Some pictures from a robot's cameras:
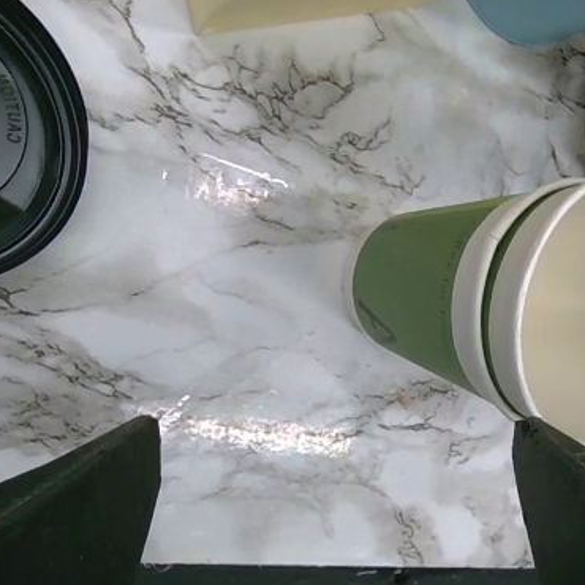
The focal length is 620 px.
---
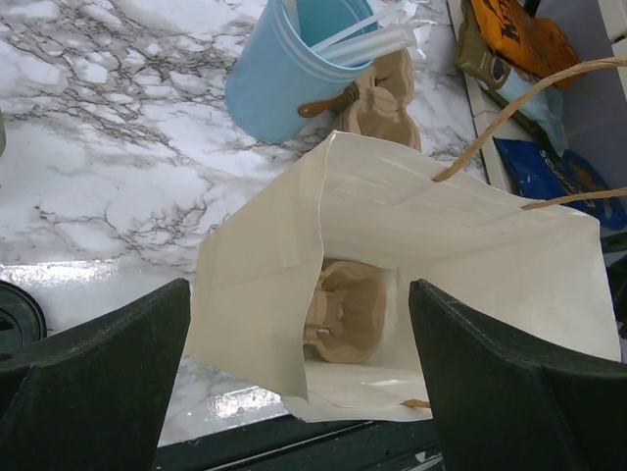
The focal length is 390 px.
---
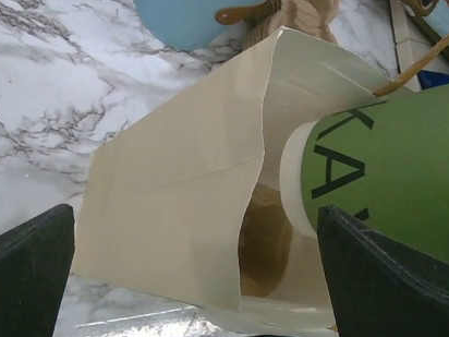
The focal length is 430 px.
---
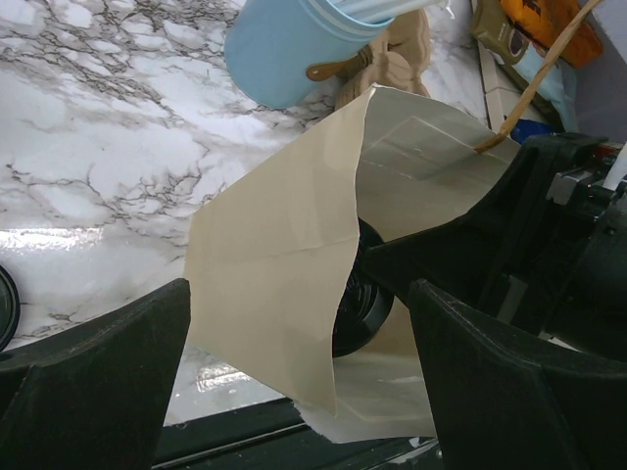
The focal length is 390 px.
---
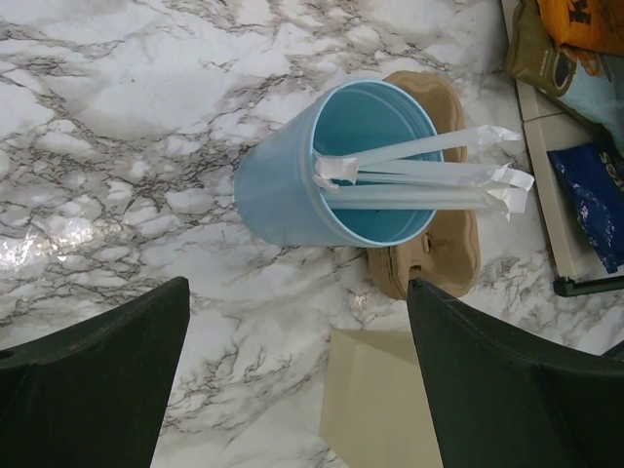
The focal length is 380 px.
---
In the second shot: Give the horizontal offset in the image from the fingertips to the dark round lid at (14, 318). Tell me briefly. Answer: Approximately 232 mm left.
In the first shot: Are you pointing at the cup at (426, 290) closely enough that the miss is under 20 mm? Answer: Nope.
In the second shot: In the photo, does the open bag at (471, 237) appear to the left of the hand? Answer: Nope.
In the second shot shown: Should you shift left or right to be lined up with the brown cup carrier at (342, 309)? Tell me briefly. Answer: Looks like right.
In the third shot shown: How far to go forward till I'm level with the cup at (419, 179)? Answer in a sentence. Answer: The cup at (419, 179) is 9 mm ahead.
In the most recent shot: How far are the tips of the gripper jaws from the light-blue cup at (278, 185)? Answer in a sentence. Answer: That's about 125 mm.
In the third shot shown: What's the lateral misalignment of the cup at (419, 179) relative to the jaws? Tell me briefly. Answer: Maybe 78 mm right.
